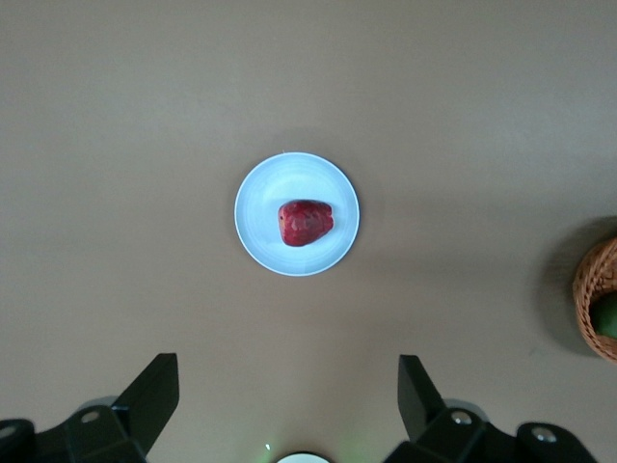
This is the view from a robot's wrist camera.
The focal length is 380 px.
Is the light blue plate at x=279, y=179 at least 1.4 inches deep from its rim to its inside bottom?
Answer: No
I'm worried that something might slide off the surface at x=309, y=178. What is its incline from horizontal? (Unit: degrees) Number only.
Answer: 7
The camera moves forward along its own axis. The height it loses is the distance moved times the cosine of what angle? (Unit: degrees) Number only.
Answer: 12
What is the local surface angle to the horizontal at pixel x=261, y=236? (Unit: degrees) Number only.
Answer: 15
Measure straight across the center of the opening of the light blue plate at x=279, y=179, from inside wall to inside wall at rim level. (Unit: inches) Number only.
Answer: 7.3
